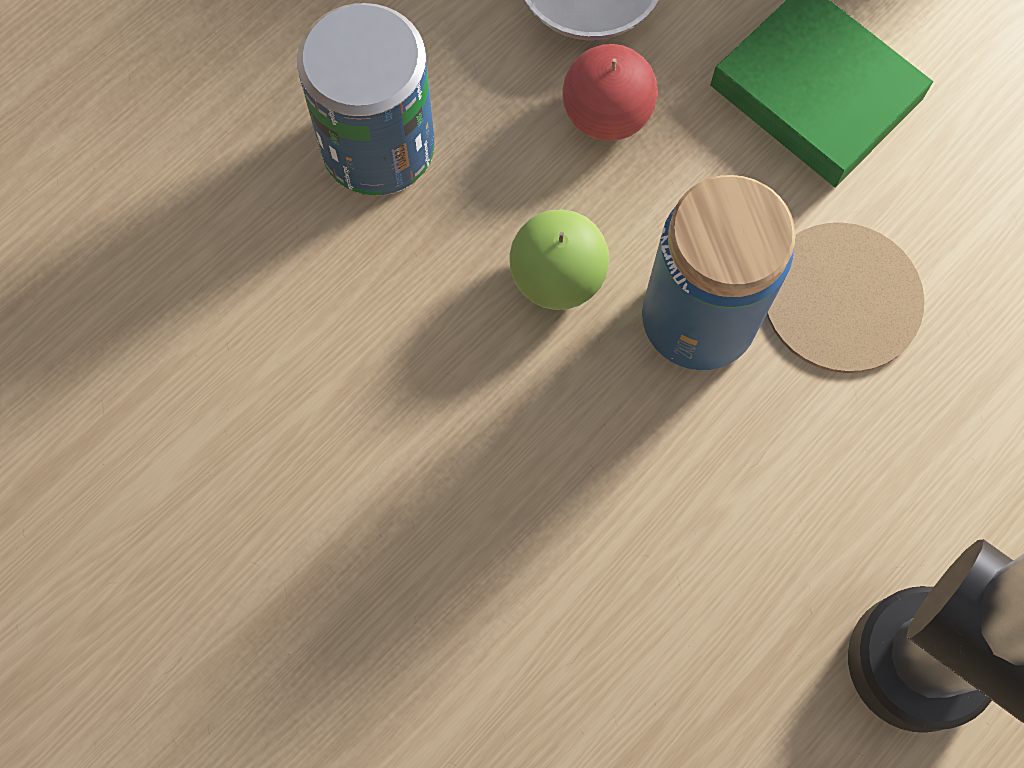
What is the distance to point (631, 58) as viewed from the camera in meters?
0.81

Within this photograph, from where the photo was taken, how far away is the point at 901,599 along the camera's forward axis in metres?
0.73

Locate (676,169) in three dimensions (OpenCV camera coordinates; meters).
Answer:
(0.107, -0.139, 0.850)

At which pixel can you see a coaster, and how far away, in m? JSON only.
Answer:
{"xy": [847, 299], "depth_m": 0.818}

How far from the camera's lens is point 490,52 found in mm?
877

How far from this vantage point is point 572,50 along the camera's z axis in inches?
34.54

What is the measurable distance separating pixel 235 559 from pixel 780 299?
0.37 meters

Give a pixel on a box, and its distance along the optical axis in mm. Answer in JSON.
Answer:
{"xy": [820, 85], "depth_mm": 843}

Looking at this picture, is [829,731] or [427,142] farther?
[427,142]

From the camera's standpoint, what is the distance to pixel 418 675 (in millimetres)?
749

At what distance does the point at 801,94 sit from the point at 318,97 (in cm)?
31.2

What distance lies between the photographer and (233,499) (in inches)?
30.74

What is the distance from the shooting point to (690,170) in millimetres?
850

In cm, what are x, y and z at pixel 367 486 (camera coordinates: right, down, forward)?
(-8.6, 6.1, 78.4)

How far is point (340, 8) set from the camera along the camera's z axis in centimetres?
76.0

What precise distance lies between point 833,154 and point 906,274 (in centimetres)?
8.9

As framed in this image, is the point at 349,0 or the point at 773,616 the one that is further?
the point at 349,0

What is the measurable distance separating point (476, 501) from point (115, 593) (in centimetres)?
21.7

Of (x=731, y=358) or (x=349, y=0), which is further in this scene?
(x=349, y=0)
